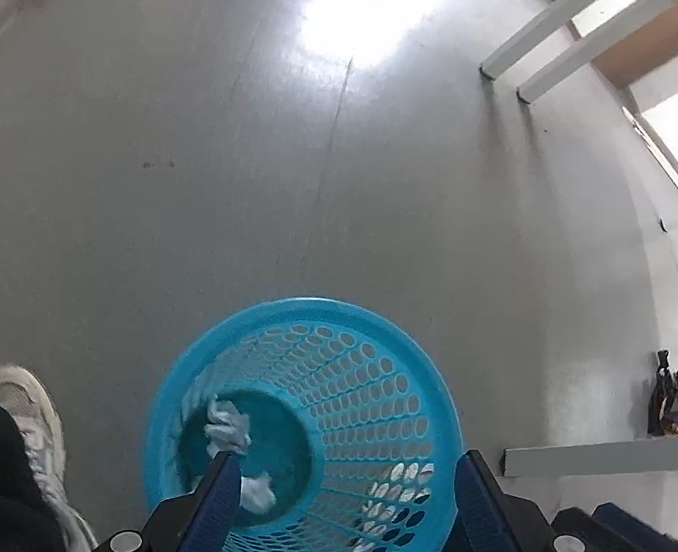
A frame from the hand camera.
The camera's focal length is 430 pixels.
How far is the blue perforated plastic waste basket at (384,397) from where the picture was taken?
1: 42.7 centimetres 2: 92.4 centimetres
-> 1
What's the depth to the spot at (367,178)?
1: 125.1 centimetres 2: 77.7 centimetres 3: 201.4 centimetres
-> 2
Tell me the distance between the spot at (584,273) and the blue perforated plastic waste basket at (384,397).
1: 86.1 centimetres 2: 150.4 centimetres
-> 1
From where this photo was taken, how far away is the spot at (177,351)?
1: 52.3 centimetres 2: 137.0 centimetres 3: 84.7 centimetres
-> 1
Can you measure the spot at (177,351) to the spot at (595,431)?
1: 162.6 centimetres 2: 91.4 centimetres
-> 2
